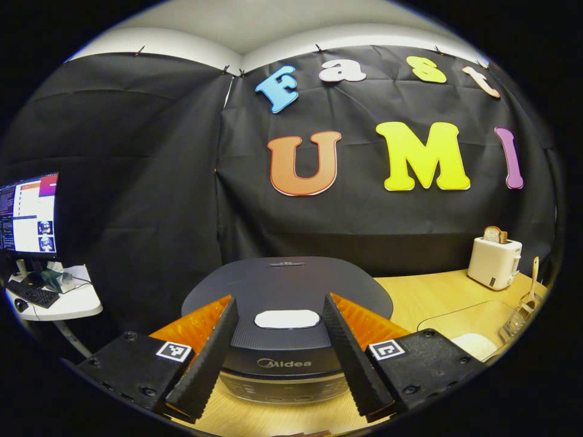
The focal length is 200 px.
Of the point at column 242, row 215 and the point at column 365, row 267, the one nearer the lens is the point at column 365, row 267.
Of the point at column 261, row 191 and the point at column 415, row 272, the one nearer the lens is the point at column 415, row 272.
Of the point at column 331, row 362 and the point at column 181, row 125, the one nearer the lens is the point at column 331, row 362.
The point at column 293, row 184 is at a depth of 0.721 m.
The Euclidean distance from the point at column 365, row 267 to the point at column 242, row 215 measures 0.549 m.
